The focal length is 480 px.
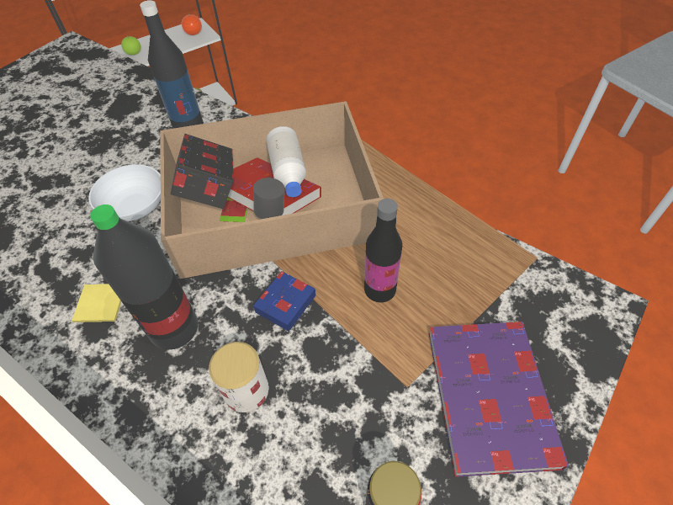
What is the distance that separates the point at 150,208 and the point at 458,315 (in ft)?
2.118

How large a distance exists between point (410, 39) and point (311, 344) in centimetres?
221.0

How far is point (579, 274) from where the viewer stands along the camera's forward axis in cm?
91.5

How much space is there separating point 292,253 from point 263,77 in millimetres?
1715

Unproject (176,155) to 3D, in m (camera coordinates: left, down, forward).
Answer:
(0.352, -0.213, 1.059)

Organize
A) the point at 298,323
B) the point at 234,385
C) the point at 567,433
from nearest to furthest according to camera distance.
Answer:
1. the point at 234,385
2. the point at 567,433
3. the point at 298,323

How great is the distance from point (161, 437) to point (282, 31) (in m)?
2.421

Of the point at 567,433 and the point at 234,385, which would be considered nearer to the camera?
the point at 234,385

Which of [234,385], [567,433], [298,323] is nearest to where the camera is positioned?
[234,385]

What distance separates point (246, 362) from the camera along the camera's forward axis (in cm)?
70.7

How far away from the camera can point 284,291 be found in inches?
34.45

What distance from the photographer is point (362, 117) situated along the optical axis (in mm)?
2194

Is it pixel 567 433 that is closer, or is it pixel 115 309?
pixel 567 433

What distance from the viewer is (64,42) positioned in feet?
4.776

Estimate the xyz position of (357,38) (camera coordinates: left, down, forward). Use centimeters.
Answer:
(-11.5, -115.1, 259.2)

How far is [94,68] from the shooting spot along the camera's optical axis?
1.368 meters

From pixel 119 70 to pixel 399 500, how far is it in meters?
1.320

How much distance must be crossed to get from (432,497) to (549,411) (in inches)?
8.74

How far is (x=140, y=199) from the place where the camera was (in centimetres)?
105.3

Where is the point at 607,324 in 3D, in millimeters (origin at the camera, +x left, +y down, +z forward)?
(-479, 127, 852)

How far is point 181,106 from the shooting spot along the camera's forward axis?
1120mm

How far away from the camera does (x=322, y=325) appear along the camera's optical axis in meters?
0.864
